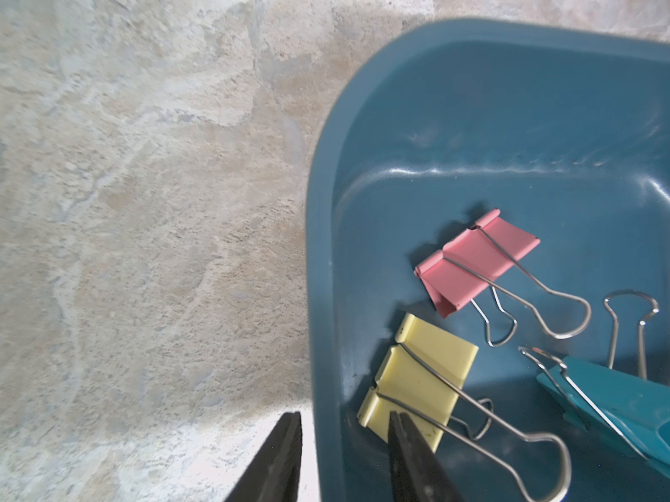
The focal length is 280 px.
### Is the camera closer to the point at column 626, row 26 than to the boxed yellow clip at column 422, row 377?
nope

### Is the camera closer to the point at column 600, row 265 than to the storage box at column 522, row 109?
nope

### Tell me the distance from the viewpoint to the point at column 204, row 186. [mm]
roughly 116mm

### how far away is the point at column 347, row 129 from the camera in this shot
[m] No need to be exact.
roughly 0.07m

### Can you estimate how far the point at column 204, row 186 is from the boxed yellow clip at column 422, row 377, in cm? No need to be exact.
roughly 11cm

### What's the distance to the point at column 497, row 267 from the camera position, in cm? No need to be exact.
roughly 12cm

